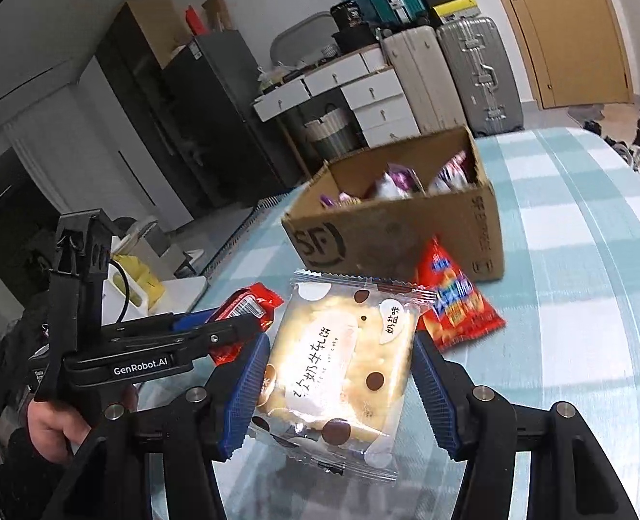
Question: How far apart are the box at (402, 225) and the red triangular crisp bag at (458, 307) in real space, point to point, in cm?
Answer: 8 centimetres.

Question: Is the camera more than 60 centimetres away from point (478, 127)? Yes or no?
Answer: Yes.

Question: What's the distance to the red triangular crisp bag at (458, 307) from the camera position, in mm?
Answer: 196 millimetres.

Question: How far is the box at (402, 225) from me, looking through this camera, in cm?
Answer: 23 centimetres.

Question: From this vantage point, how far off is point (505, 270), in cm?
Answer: 24 centimetres.

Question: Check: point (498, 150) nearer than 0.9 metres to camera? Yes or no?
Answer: Yes.

